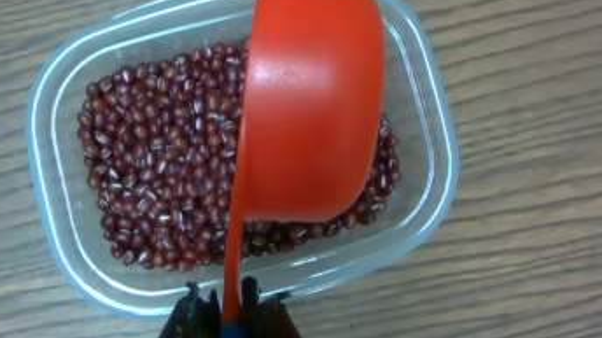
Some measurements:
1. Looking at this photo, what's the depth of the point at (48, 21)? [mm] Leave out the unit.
274
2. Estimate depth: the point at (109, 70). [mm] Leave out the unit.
223
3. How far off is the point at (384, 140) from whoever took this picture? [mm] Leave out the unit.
257
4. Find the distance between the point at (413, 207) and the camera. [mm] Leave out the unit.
227
